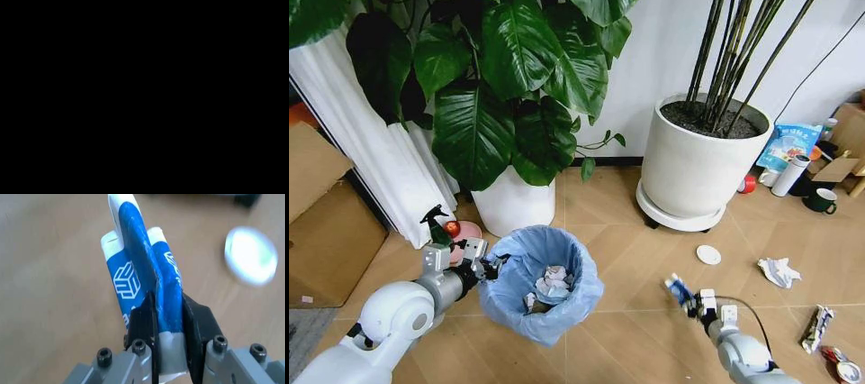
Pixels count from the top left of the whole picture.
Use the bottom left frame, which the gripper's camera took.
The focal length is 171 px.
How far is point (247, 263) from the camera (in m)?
0.34
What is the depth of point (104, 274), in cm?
33.3
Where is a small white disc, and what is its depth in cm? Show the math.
Location: (250, 254)
Endpoints: (224, 251), (277, 260)
Size in the image = sqrt((277 - 224)^2 + (260 - 251)^2) = 54 px
Real size: about 11.7 cm
Depth = focal length * real size / size in the image = 171 * 11.7 / 54 = 37.0 cm
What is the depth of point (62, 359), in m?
0.26
